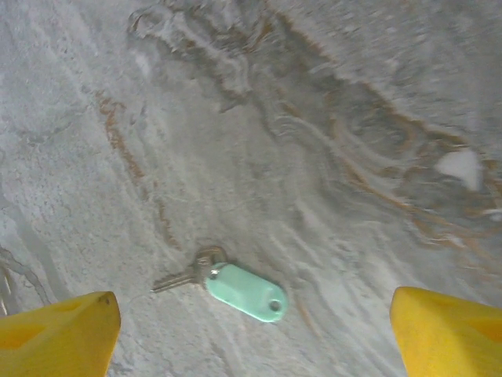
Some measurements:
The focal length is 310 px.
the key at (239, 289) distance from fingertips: 8.5 centimeters
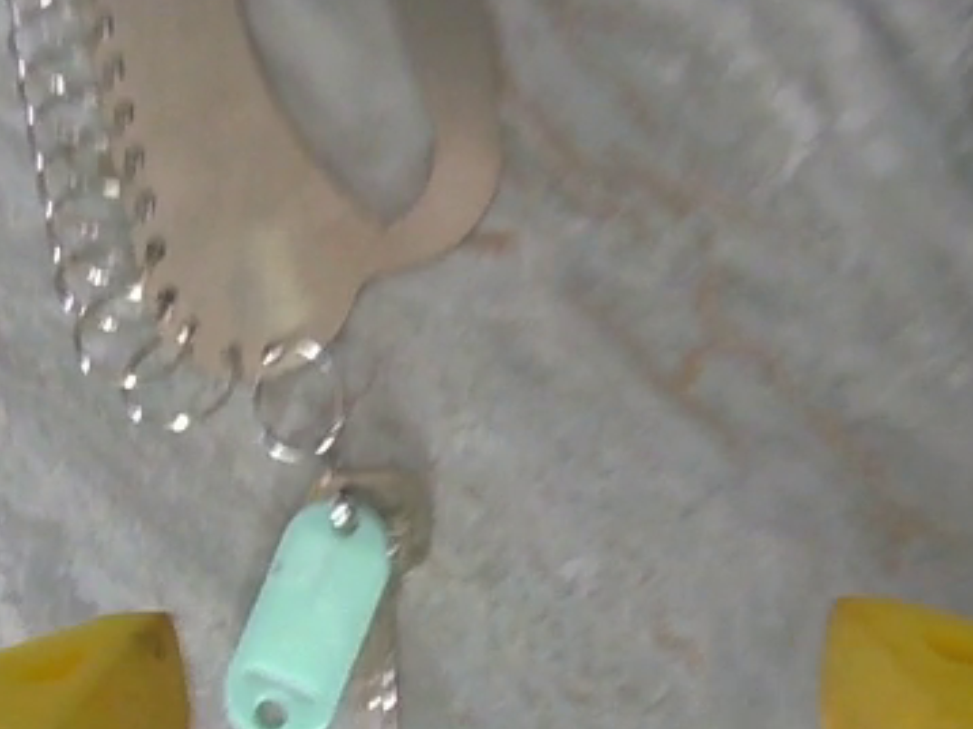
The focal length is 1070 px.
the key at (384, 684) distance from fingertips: 12.4 centimeters
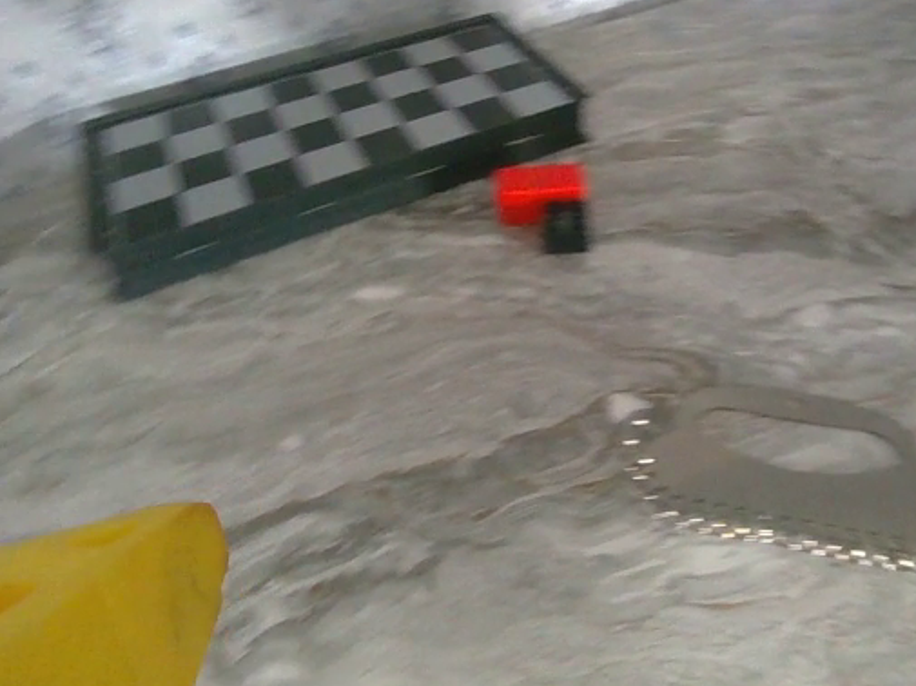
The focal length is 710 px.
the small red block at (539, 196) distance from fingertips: 39.8 centimeters
